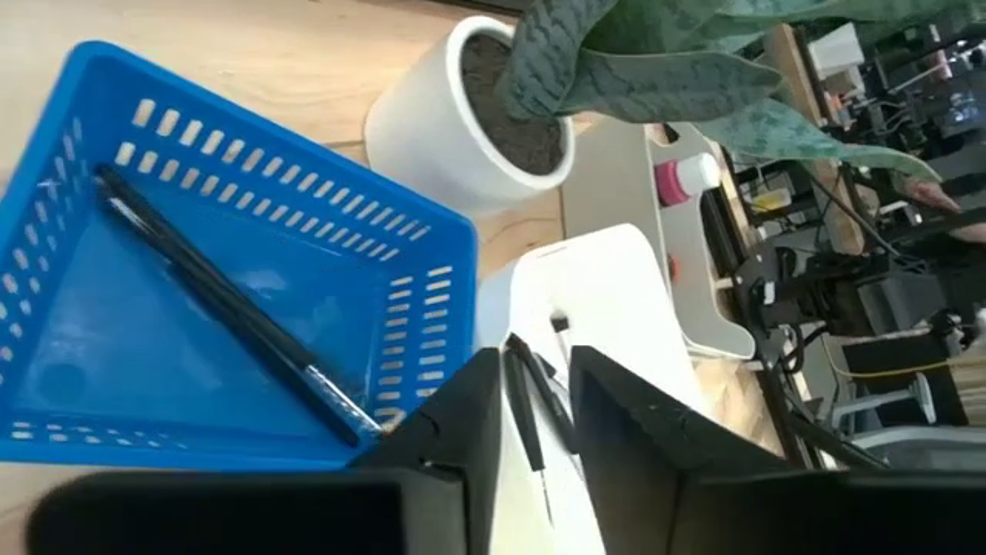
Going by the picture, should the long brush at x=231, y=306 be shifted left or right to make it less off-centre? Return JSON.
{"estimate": "right"}
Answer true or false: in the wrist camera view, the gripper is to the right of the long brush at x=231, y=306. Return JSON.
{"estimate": "true"}
